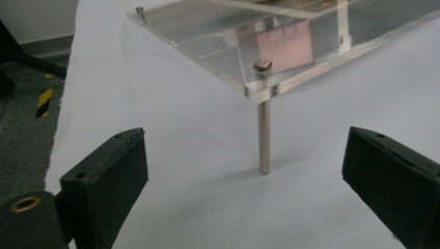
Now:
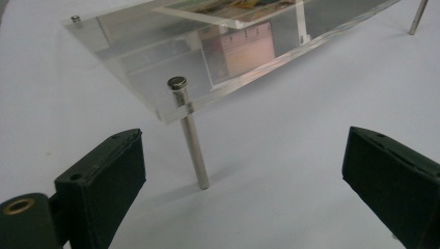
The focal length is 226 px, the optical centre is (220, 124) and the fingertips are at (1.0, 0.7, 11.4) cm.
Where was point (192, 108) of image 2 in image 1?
[276, 91]
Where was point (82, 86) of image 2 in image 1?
[147, 71]
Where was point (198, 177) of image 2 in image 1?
[261, 162]
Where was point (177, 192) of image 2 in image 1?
[239, 175]
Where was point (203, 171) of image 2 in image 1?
[267, 156]
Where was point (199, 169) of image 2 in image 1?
[264, 154]
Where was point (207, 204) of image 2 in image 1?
[265, 190]
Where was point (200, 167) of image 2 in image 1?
[266, 152]
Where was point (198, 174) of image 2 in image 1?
[262, 159]
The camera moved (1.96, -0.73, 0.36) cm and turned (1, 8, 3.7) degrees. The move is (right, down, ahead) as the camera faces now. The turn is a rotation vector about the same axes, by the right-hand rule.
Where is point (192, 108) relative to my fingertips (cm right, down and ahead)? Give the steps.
Match in image 1: (276, 91)
Lens distortion: small
Corrected for the turn = (276, 91) rotated by (-1, -8, -3.7) degrees = (241, 93)
Disparity in x = 241 − 192 = 49 px
Pixels from centre = 241 − 220 = 21 px
Depth = (focal length × move right − pixels from centre × move ahead) ÷ disparity = (226 × 1.96 − 21 × 0.36) ÷ 49 = (442.96 − 7.56) ÷ 49 = 435.4 ÷ 49 = 8.9 cm
Right of the camera = (x − centre x) × depth ÷ focal length = (192 − 220) × 8.9 ÷ 226 = -1.1 cm
Down from the camera = (y − centre y) × depth ÷ focal length = (108 − 124) × 8.9 ÷ 226 = -0.6 cm
Offset = (right, down, depth) − fingertips = (-1.1, -0.6, 8.9) − (1.0, 0.7, 11.4) = (-2.1, -1.3, -2.5) cm
Is that point where the fingertips would close? no
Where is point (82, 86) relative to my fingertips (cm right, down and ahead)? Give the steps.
Match in image 1: (147, 71)
Lens distortion: small
Corrected for the turn = (147, 71) rotated by (-1, -8, -3.7) degrees = (107, 78)
Disparity in x = 107 − 82 = 25 px
Pixels from centre = 107 − 220 = -113 px
Depth = (focal length × move right − pixels from centre × move ahead) ÷ disparity = (226 × 1.96 − (-113) × 0.36) ÷ 25 = (442.96 − (-40.68)) ÷ 25 = 483.64 ÷ 25 = 19.3 cm
Right of the camera = (x − centre x) × depth ÷ focal length = (82 − 220) × 19.3 ÷ 226 = -11.8 cm
Down from the camera = (y − centre y) × depth ÷ focal length = (86 − 124) × 19.3 ÷ 226 = -3.2 cm
Offset = (right, down, depth) − fingertips = (-11.8, -3.2, 19.3) − (1.0, 0.7, 11.4) = (-12.8, -3.9, 7.9) cm
Is that point where the fingertips would close? no
